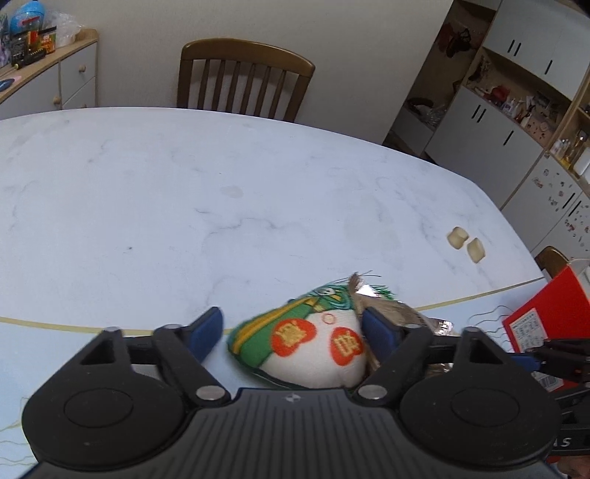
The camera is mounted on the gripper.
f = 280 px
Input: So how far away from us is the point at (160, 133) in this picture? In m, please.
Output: 0.266
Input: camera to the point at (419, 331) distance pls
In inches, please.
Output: 3.6
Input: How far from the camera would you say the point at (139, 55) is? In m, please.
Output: 0.638
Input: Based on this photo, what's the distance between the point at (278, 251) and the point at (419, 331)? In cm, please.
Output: 13.2
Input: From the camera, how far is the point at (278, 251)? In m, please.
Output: 0.208
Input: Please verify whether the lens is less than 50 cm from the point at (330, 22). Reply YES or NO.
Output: NO
